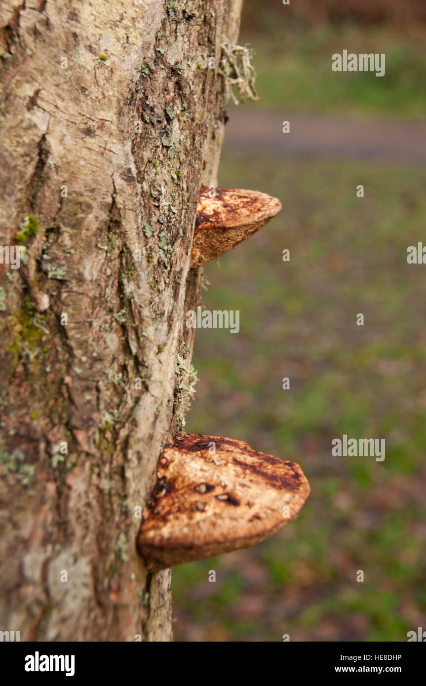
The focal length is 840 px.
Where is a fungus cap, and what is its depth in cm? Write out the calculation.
Location: (216, 501)
Opposite edges: (140, 529), (300, 469)
Size in pixels = sqrt((300 - 140)^2 + (529 - 469)^2) = 171 px
Physical size ≈ 11.0 cm
Depth = focal length * physical size / size in pixels = 840 * 11.0 / 171 = 54.0 cm
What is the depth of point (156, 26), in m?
0.550
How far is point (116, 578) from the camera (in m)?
0.524
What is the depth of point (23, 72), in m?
0.503
